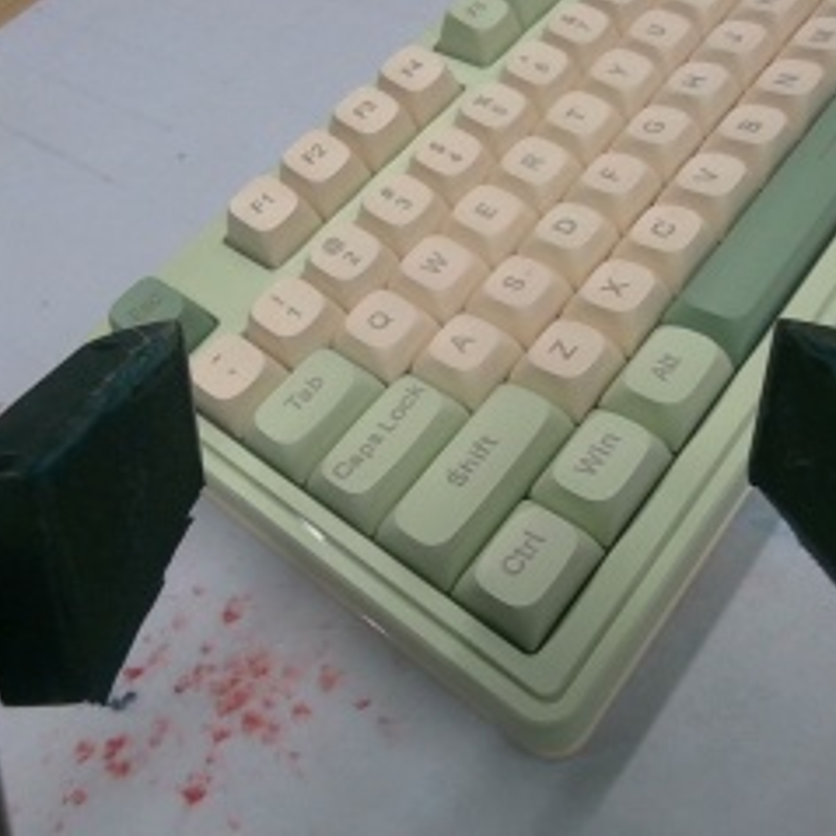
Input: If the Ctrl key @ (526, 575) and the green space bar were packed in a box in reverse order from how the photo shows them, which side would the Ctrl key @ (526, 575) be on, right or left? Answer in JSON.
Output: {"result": "right"}
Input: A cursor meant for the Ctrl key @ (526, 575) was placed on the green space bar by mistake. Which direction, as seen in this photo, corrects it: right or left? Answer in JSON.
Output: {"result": "left"}
